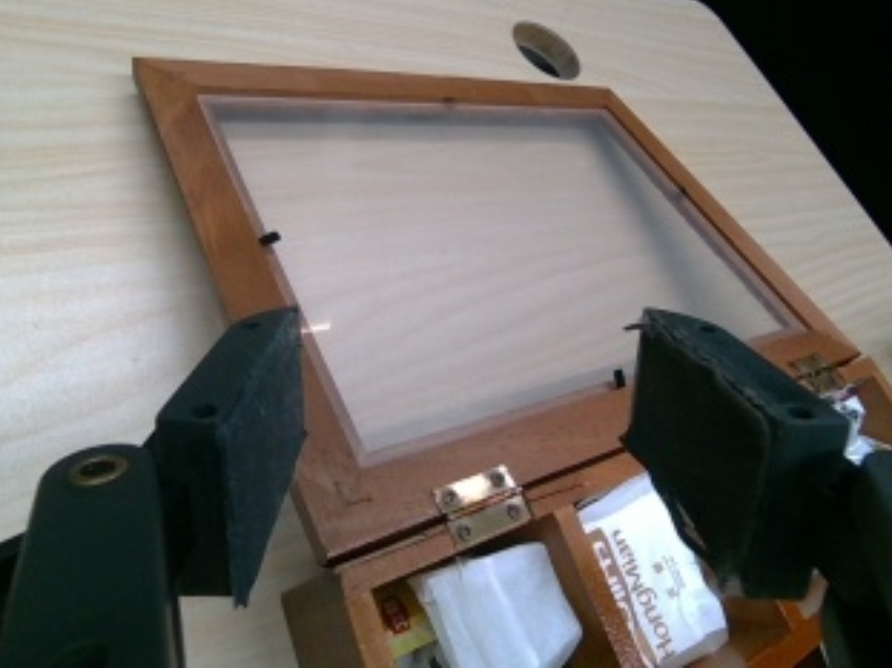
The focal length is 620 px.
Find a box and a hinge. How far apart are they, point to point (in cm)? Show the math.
Box: at (471, 216), depth ~ 28.2 cm
Hinge: at (483, 506), depth ~ 15.6 cm
Gap across the image ~ 9.5 cm
Depth gap = 28.2 - 15.6 = 12.6 cm
Straight-line distance = sqrt(gap across the image**2 + depth gap**2) = sqrt(9.5**2 + 12.6**2) = 15.8 cm
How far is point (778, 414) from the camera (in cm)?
6.9
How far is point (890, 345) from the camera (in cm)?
39.0
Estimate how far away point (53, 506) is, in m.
0.061
